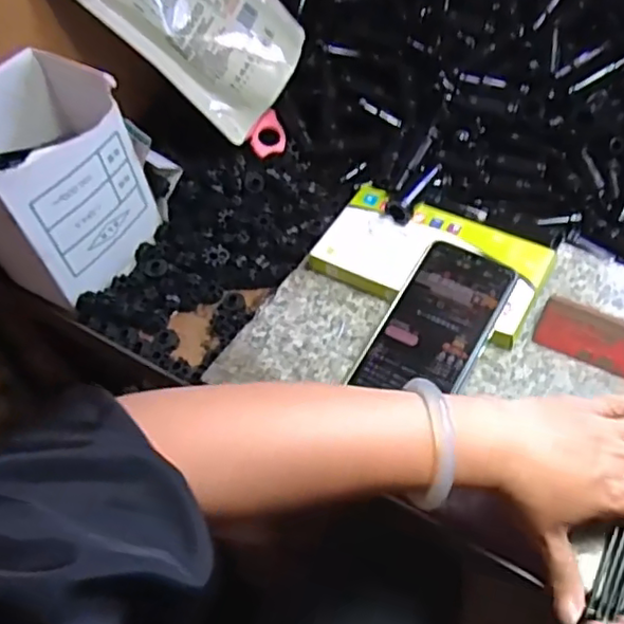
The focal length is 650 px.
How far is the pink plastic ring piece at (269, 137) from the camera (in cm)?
60.4
